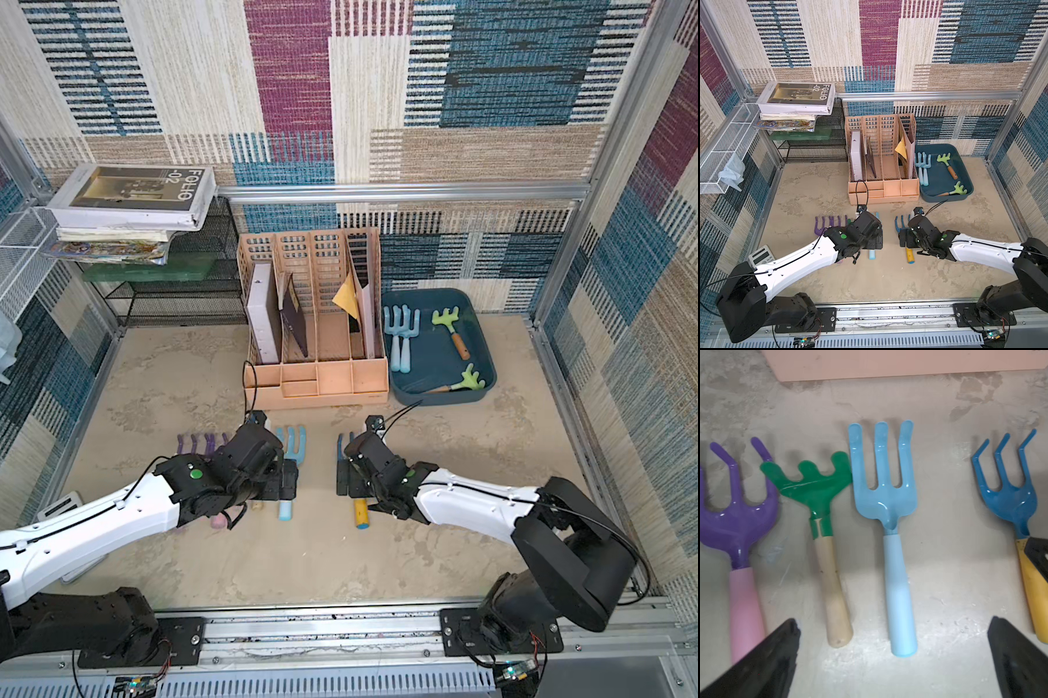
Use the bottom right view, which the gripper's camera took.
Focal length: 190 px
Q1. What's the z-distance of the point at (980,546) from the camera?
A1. 201 millimeters.

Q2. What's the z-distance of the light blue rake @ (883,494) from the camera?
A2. 201 millimeters.

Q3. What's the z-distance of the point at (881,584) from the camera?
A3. 198 millimeters.

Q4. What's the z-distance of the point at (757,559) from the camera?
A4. 201 millimeters.

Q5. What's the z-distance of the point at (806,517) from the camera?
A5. 205 millimeters.

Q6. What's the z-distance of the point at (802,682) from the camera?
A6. 190 millimeters.

